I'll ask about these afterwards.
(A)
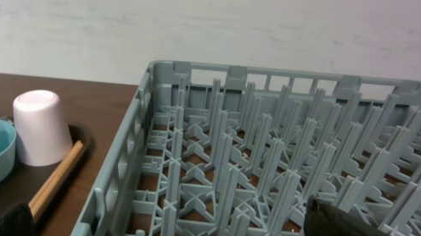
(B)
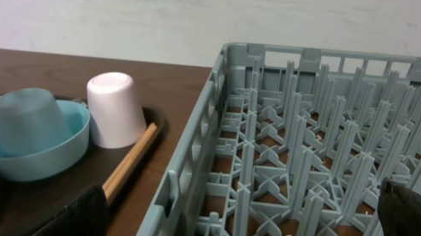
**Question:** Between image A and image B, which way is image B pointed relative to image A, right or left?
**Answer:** left

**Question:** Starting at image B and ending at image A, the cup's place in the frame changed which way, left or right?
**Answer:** left

